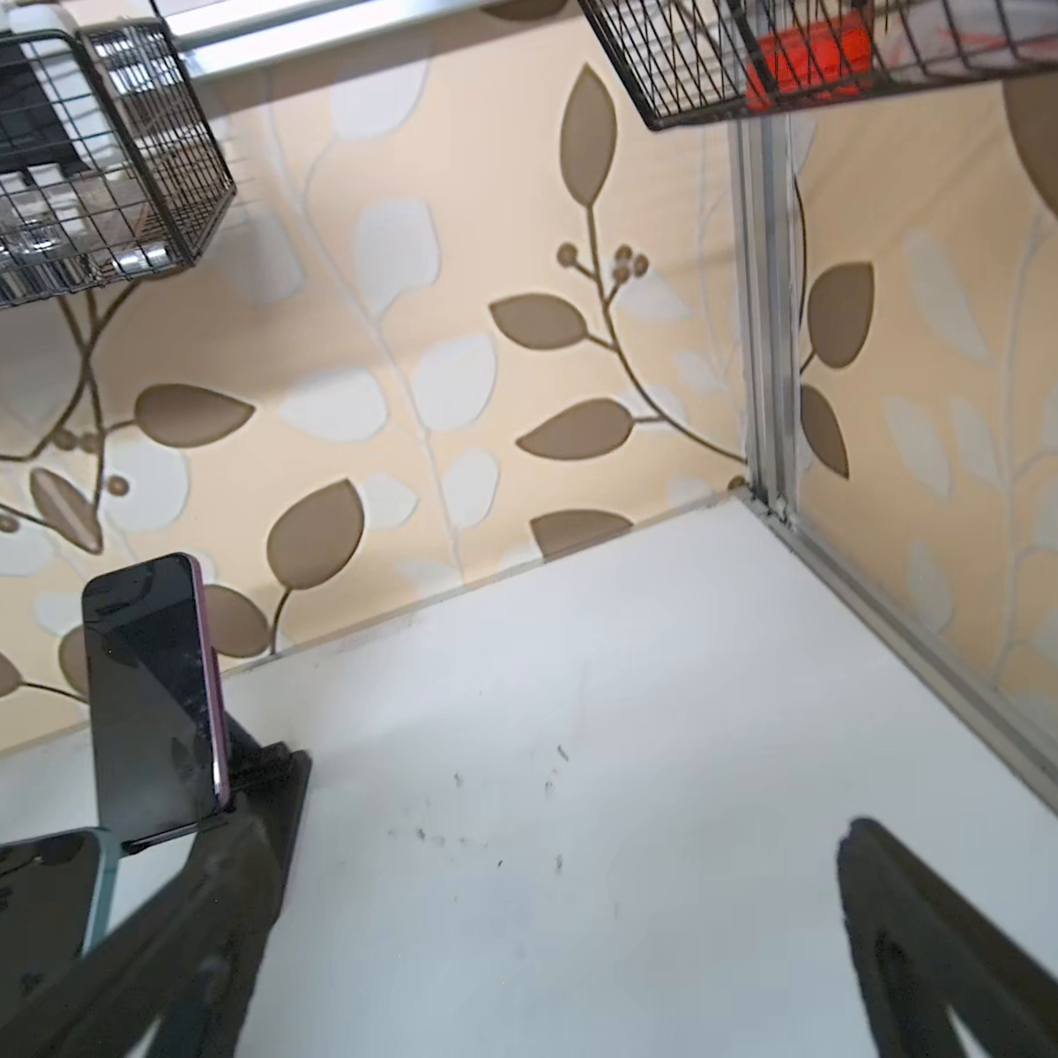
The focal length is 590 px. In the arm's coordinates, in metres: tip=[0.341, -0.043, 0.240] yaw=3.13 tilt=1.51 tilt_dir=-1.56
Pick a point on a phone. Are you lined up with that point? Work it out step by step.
Phone: pixel (156, 703)
Where the gripper would land, going straight down: below the image
Offset right in the image ≈ -0.262 m
Offset up in the image ≈ 0.189 m
Image right, in the arm's axes = (cos(yaw), sin(yaw)) = (cos(3.13), sin(3.13)) = (-1.000, 0.012)
Image up, in the arm's axes = (-sin(yaw), cos(yaw)) = (-0.012, -1.000)
Move = offset right × image right + offset up × image up = -0.262 × (-1.000, 0.012) + 0.189 × (-0.012, -1.000) = (0.260, -0.192) m
Target = tip + move = (0.341, -0.043) + (0.260, -0.192) = (0.601, -0.235) m
Distance to move = √(0.260² + (-0.192)²) = 0.323 m
Lined up (within 0.02 m)? 0.323 ≥ 0.02, so no
